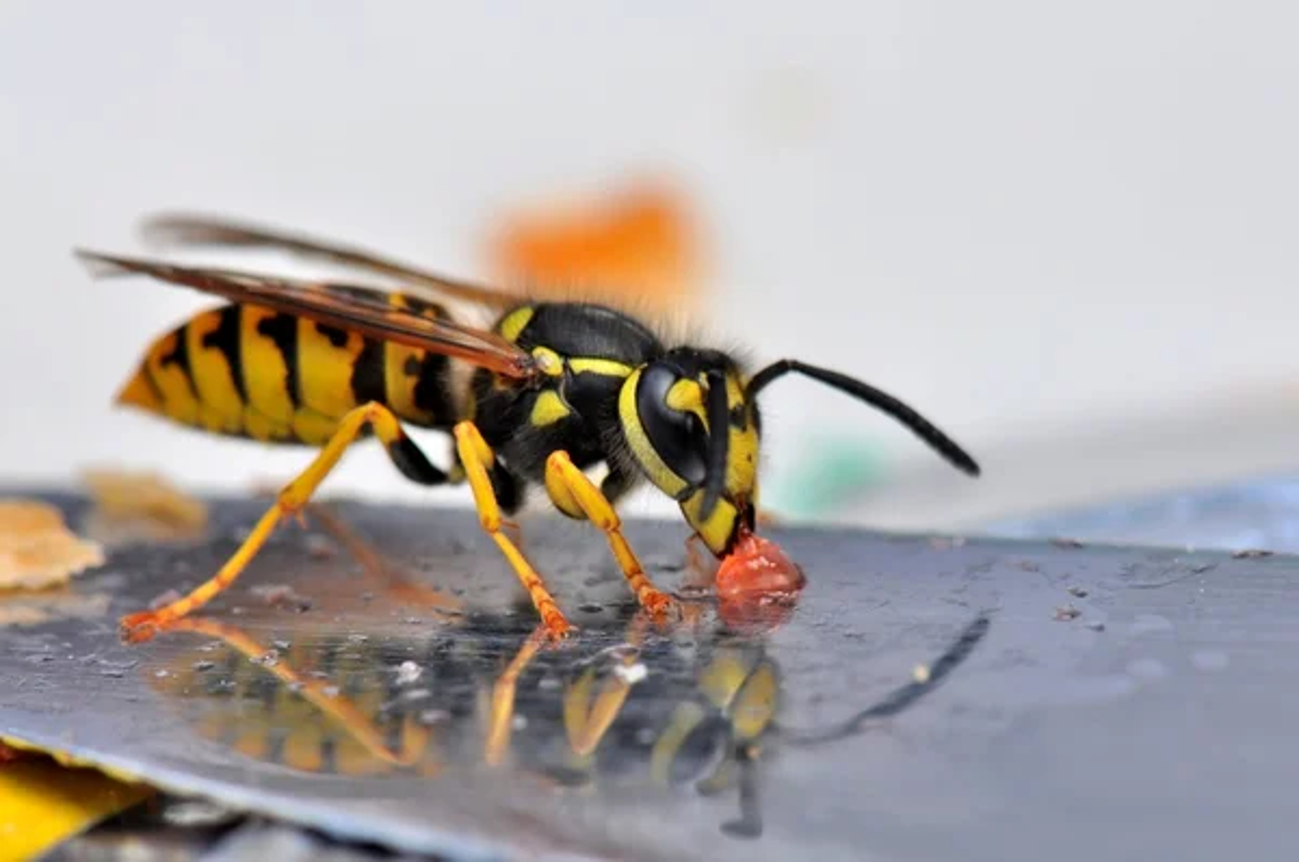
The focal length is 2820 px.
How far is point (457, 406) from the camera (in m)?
0.060
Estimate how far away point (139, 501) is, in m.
0.063
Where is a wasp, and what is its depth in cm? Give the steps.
Position in the image: (460, 390)
Endpoints: (96, 273), (973, 475)
Apparent span = sqrt((973 - 96)**2 + (475 - 273)**2) = 900 px
Actual span ~ 1.9 cm
Depth = focal length * actual span / apparent span = 2820 * 1.9 / 900 = 6.0 cm
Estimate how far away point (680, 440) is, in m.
0.054
